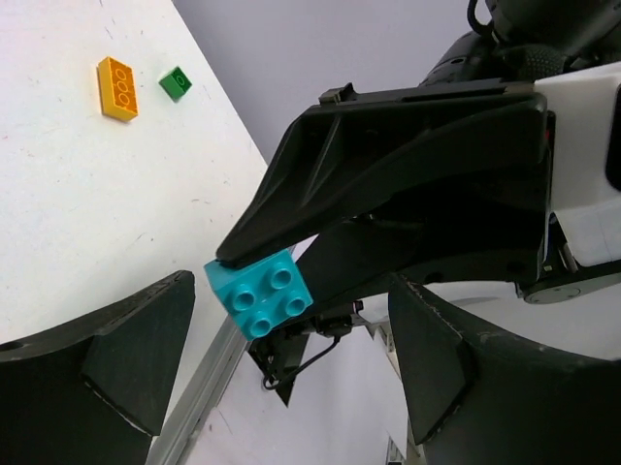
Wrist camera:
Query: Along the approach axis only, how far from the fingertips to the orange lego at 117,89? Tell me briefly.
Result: Around 32.0 cm forward.
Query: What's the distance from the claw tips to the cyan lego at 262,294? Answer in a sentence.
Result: The cyan lego at 262,294 is 1.2 cm away.
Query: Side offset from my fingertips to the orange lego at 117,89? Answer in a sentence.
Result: My estimate is 20.9 cm to the left.
